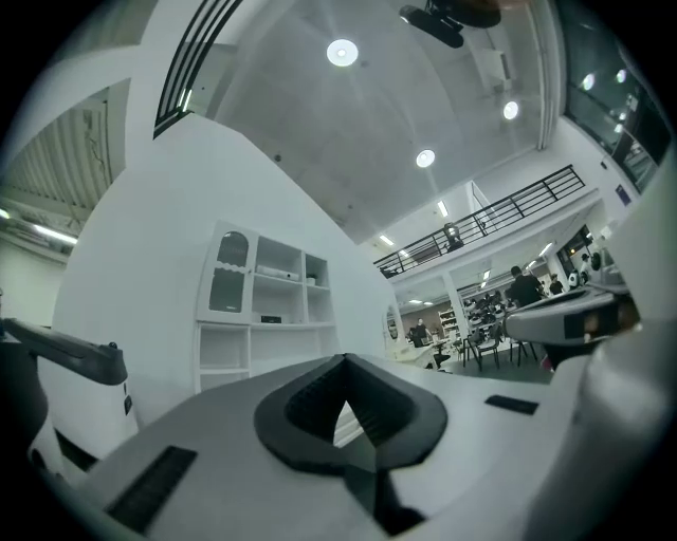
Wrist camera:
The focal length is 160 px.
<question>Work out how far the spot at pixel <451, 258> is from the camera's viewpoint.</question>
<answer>Approx. 3.27 metres</answer>
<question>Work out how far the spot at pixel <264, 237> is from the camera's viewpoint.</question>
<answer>Approx. 1.11 metres</answer>
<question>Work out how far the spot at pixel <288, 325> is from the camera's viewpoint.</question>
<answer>Approx. 0.98 metres</answer>
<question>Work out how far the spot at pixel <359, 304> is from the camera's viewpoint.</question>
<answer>Approx. 2.04 metres</answer>
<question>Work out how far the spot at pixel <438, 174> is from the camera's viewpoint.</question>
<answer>Approx. 3.57 metres</answer>
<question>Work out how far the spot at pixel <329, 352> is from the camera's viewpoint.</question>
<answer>Approx. 1.27 metres</answer>
